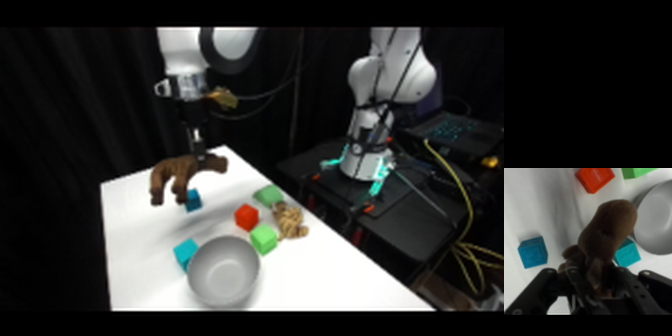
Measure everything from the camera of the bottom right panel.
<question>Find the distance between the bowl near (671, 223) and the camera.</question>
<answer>40.0 cm, roughly.</answer>
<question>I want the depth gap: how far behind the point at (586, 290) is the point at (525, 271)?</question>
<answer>29.8 cm more distance.</answer>
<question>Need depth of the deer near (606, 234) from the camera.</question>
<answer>It's about 14.0 cm away.</answer>
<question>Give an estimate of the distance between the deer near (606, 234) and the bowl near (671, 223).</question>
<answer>Around 33.4 cm.</answer>
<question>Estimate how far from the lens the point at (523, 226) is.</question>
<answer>33.5 cm.</answer>
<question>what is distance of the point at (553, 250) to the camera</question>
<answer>37.9 cm.</answer>
